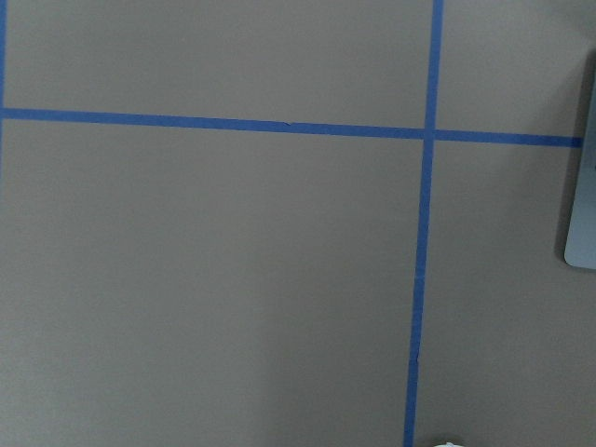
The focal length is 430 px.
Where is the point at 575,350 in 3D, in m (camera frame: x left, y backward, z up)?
(-0.273, -0.423, -0.123)

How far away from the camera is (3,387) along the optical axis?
0.41 metres

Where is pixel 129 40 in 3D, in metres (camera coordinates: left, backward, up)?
(0.154, -0.396, 0.170)

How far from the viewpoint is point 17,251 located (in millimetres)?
404

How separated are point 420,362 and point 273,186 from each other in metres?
0.22

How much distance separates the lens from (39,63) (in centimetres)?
39.5

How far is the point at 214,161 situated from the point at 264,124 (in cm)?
5.8

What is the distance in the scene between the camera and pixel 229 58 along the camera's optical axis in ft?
1.31

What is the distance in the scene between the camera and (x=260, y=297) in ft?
1.35

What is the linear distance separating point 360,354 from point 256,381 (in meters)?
0.10

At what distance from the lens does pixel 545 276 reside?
41.8 cm

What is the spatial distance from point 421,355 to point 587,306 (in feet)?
0.56

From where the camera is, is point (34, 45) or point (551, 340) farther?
point (551, 340)

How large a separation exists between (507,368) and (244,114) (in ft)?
1.16

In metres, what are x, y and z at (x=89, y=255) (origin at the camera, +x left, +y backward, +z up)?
(0.196, -0.406, -0.029)

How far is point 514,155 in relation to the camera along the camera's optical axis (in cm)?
41.2

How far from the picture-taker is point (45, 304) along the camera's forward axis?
0.41 m

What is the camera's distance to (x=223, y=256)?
1.345 feet

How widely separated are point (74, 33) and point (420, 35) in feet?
1.05
